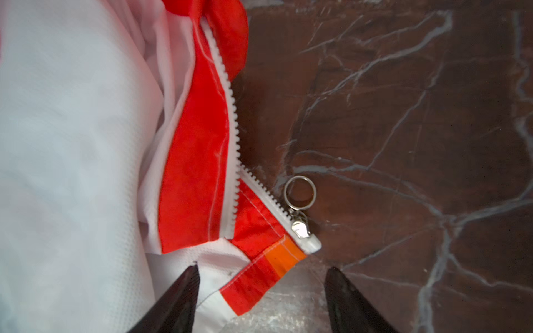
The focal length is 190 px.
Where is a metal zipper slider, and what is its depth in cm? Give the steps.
Position in the image: (300, 226)
Opposite edges: (294, 232), (302, 176)
Size in pixels = sqrt((302 - 294)^2 + (232 - 176)^2) = 57 px
Actual size ≈ 3.4 cm
Depth = focal length * actual size / size in pixels = 190 * 3.4 / 57 = 11.3 cm
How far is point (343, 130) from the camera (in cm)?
11.9
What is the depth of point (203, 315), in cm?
12.5
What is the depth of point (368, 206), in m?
0.119
